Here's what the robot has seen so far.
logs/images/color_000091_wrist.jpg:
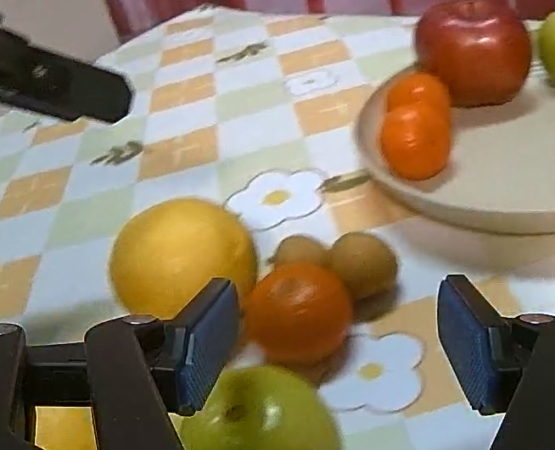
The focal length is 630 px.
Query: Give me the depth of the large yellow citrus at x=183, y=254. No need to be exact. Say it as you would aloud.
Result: nine inches
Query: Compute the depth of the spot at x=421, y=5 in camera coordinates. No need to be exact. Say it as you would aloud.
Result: thirty-seven inches
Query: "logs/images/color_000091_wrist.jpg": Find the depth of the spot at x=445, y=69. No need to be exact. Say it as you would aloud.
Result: thirteen inches
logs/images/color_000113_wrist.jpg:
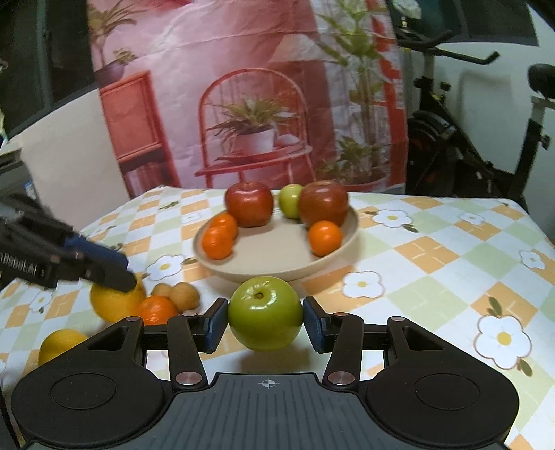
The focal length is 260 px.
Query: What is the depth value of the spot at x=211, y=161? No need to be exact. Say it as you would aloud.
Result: thirty-six inches
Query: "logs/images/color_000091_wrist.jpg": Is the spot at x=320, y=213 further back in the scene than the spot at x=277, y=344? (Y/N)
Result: Y
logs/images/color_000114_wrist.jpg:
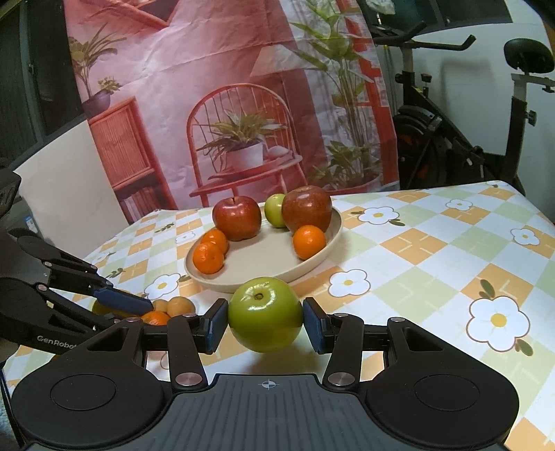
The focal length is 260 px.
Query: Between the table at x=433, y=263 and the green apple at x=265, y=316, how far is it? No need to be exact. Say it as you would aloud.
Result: seven inches
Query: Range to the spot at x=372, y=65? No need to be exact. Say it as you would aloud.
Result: thirty-five inches
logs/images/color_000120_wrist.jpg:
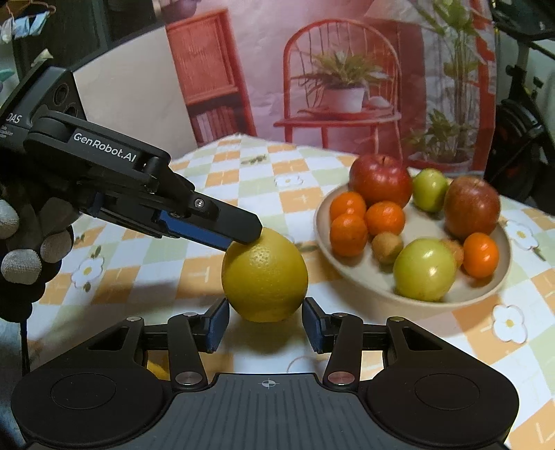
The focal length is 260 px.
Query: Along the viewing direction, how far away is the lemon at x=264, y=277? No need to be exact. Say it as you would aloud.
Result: five inches
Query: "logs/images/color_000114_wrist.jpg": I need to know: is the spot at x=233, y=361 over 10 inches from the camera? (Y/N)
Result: N
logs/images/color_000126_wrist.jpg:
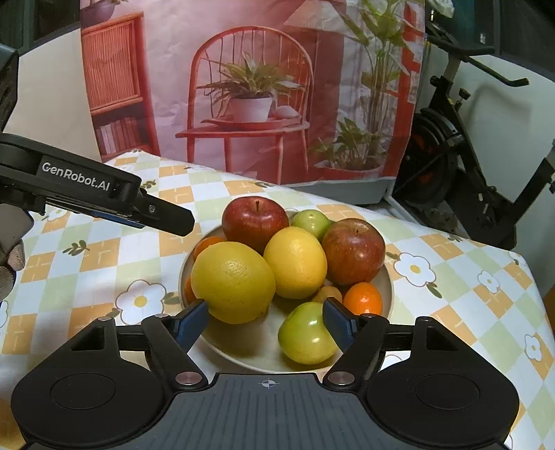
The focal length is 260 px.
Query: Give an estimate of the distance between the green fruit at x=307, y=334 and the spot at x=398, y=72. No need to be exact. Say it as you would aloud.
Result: forty-two inches
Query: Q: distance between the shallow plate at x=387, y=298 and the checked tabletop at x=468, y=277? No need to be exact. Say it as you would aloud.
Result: six inches
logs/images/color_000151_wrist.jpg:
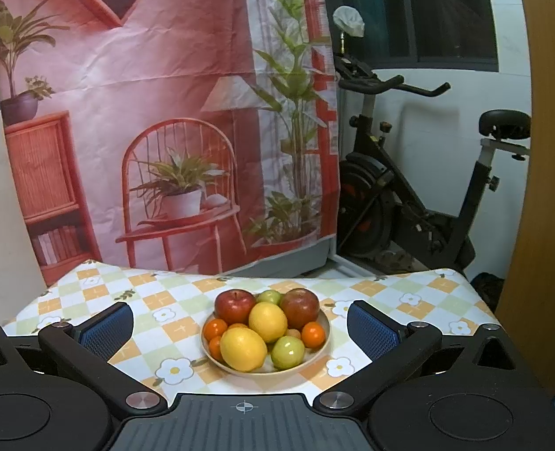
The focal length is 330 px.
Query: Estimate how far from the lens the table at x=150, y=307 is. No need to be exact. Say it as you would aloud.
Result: twenty-three inches
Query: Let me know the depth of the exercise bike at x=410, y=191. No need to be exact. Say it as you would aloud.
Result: fifty inches
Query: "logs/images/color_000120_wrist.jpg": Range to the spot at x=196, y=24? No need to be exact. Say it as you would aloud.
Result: twenty-two inches
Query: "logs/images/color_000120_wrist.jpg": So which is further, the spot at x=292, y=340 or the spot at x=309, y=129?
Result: the spot at x=309, y=129
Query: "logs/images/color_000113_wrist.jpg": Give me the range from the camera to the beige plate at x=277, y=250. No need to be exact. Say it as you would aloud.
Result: eleven inches
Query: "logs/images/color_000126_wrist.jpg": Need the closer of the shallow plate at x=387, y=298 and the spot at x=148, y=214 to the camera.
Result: the spot at x=148, y=214
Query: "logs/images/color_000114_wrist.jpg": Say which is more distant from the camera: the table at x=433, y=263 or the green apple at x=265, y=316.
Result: the table
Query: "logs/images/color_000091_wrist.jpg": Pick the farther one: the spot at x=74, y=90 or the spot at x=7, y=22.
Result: the spot at x=7, y=22
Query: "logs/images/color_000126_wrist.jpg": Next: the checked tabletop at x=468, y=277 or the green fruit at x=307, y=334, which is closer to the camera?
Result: the green fruit
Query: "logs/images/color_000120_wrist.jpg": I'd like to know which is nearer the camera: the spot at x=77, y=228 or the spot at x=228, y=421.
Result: the spot at x=228, y=421
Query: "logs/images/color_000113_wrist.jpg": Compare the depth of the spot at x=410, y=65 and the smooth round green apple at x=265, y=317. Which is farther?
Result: the spot at x=410, y=65
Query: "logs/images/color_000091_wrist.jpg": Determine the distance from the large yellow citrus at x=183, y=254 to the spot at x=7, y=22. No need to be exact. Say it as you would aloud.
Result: forty-seven inches
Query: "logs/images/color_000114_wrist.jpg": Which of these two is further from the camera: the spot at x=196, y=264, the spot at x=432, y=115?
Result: the spot at x=432, y=115
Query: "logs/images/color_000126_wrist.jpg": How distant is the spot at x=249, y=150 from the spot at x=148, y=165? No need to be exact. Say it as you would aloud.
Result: eighteen inches
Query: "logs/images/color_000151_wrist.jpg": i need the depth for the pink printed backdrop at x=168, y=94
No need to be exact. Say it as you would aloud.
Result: thirty-seven inches
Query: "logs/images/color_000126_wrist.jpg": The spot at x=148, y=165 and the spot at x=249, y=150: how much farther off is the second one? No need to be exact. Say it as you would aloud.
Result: fifteen inches
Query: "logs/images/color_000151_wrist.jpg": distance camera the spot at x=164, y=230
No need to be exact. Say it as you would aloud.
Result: forty-two inches
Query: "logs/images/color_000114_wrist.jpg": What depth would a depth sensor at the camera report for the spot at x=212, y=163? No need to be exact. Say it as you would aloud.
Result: thirty-six inches
